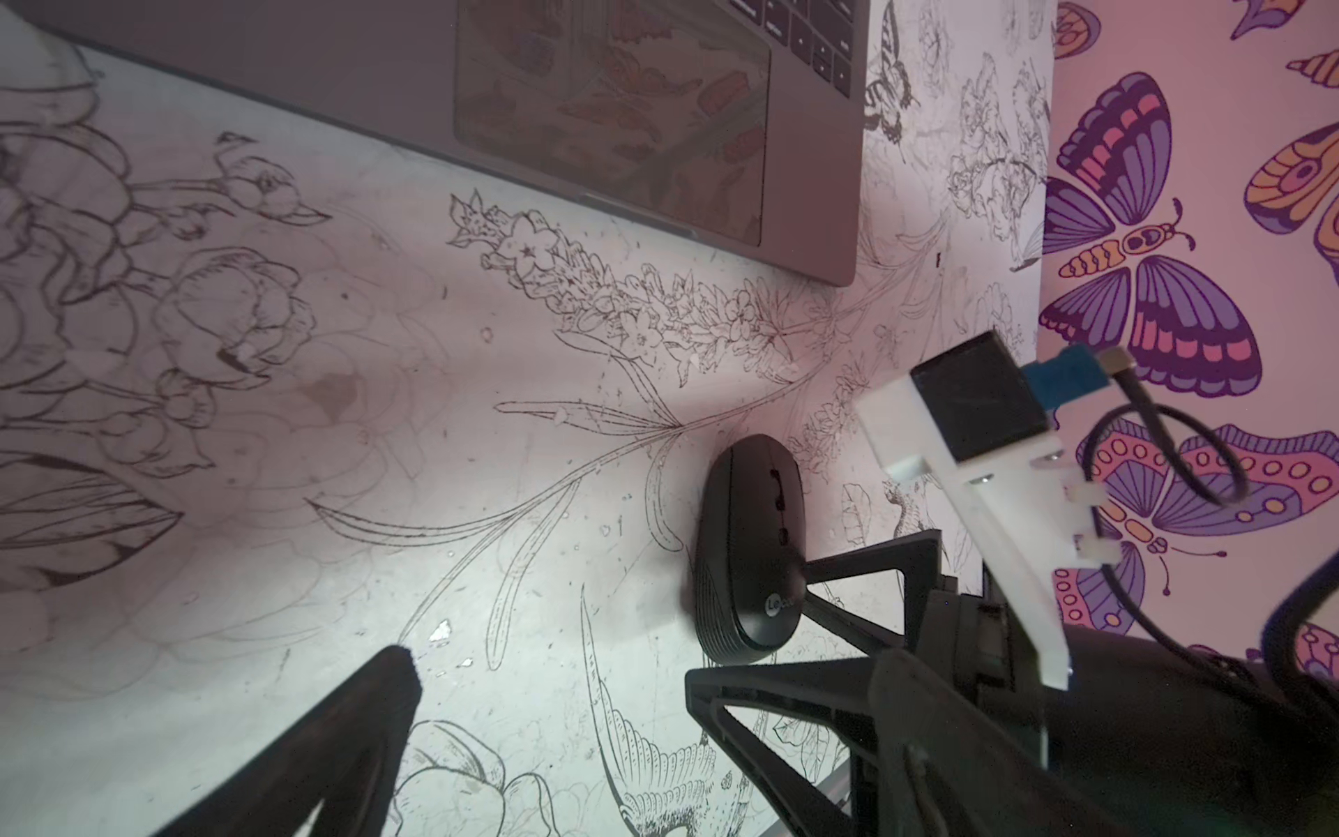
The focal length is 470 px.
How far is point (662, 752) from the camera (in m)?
0.210
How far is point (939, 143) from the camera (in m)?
0.348
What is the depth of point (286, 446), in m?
0.123
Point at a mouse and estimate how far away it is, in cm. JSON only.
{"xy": [749, 552], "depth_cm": 19.9}
